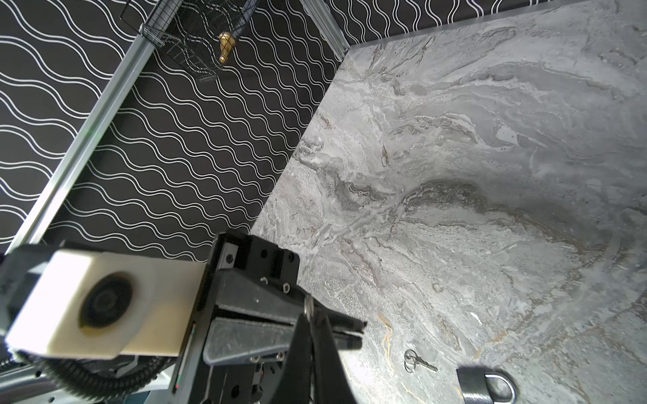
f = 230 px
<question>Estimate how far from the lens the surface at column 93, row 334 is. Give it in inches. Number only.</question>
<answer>3</answer>
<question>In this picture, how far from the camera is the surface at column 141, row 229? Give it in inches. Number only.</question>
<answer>21</answer>
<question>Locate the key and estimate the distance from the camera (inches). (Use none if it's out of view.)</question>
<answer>column 307, row 307, 4 inches</answer>
